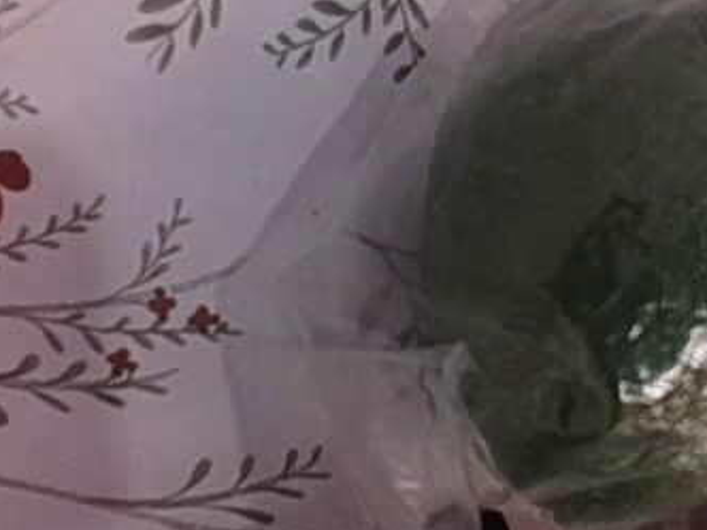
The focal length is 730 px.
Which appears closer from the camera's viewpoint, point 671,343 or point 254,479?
point 671,343

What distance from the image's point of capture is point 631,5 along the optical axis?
73 mm

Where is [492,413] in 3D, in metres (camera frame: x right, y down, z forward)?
(0.016, 0.018, 0.083)

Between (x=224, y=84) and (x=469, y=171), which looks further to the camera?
(x=224, y=84)

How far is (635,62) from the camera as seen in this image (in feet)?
0.232

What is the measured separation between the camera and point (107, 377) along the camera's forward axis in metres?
0.099

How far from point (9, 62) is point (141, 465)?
0.059 m

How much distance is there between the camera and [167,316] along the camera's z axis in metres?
0.102

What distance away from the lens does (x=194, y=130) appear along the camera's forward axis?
10.2 centimetres

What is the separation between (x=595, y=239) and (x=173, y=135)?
0.198ft

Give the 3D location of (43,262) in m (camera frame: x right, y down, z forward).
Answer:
(-0.043, 0.001, 0.095)

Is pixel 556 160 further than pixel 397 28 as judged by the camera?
No

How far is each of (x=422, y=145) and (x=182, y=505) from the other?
0.068 metres

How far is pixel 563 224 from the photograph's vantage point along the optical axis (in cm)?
7.3

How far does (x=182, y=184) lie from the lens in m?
0.102

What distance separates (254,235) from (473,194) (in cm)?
3.8

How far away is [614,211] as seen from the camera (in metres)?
0.071

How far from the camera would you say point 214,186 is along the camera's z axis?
0.103 meters

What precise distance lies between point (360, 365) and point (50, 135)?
0.178ft

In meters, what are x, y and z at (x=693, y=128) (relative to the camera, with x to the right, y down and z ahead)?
(0.035, -0.014, 0.068)
